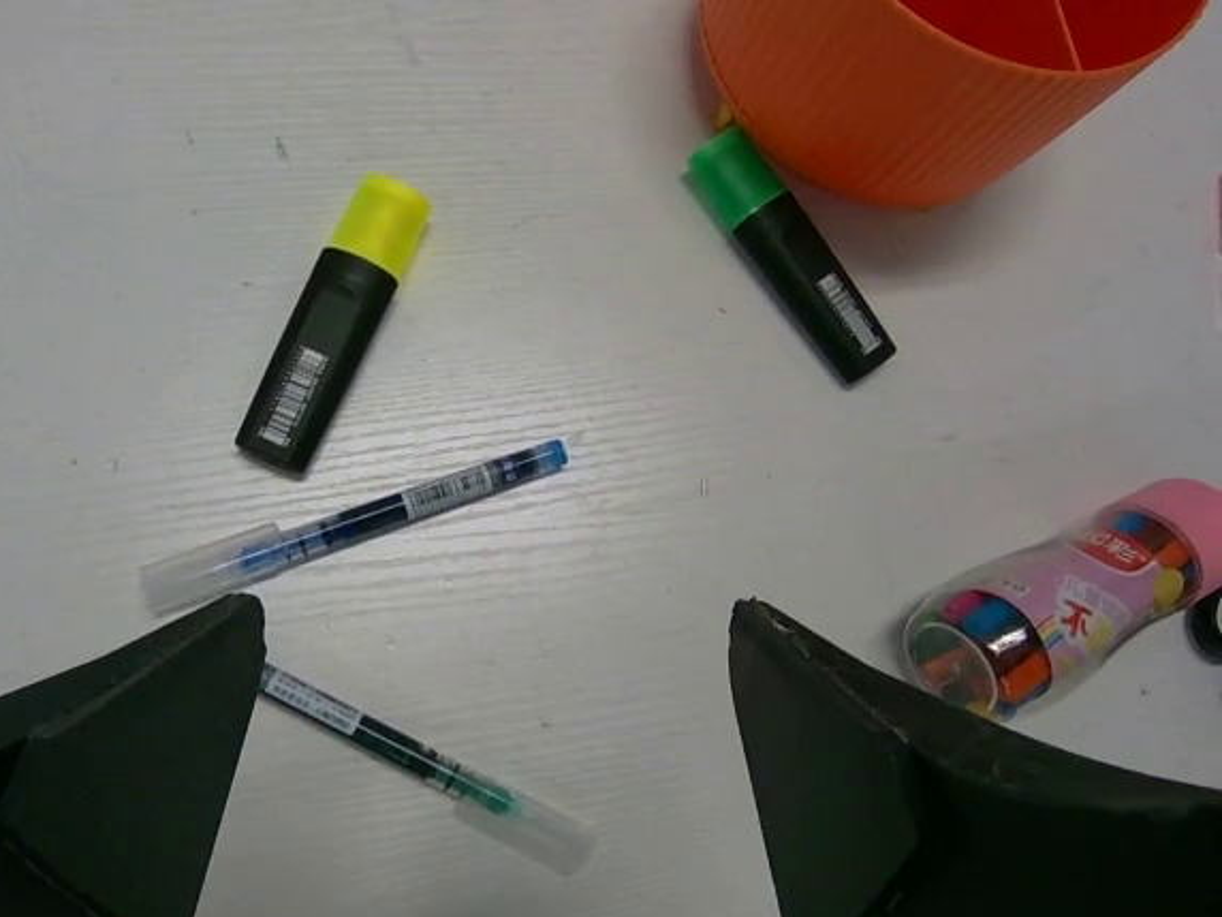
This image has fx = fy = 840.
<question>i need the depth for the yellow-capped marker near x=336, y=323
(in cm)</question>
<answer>Approximately 27.3 cm.</answer>
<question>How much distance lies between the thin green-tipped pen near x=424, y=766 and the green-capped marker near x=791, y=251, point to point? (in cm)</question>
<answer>Approximately 22.5 cm.</answer>
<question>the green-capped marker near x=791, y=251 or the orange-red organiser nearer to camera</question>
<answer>The orange-red organiser.</answer>
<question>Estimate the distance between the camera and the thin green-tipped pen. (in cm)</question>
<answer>Approximately 26.3 cm.</answer>
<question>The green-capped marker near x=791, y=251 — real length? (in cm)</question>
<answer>Approximately 10.6 cm.</answer>
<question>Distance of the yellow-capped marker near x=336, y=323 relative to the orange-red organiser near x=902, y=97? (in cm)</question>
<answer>Approximately 19.1 cm.</answer>
